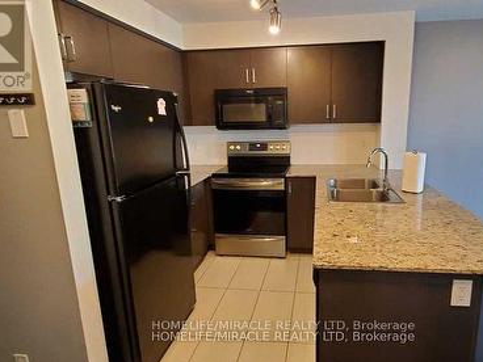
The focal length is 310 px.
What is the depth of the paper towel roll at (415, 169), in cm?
216.6
